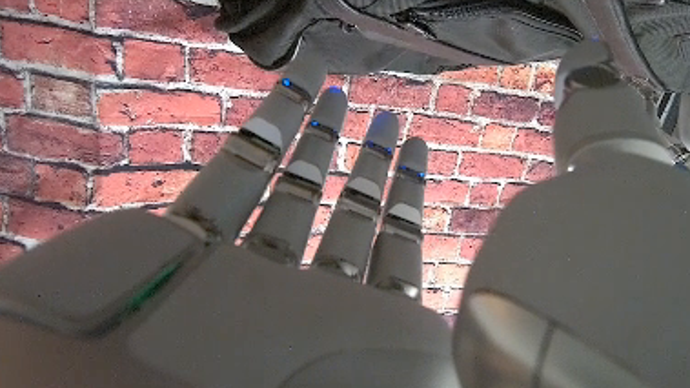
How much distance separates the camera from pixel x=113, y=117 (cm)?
70.3 centimetres

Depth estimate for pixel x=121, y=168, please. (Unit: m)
0.742 metres

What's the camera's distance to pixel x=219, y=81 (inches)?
29.1 inches

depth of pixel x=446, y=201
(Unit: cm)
97.7 centimetres

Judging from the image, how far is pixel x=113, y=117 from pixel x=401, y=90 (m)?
0.524 metres

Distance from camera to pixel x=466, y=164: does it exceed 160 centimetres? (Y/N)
N

